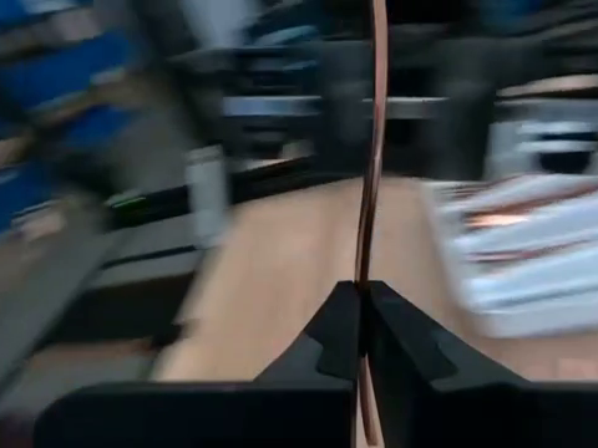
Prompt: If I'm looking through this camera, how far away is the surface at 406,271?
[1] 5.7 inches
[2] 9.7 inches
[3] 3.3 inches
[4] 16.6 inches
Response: 4

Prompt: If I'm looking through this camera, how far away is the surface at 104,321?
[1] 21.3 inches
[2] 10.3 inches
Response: 1

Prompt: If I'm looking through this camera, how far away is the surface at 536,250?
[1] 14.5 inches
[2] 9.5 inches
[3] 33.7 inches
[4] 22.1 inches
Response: 1

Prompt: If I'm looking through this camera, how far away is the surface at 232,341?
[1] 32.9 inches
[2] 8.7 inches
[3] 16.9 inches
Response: 3

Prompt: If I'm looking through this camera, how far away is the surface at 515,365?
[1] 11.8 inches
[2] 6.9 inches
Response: 1

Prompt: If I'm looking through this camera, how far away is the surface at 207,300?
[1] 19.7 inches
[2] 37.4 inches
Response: 1

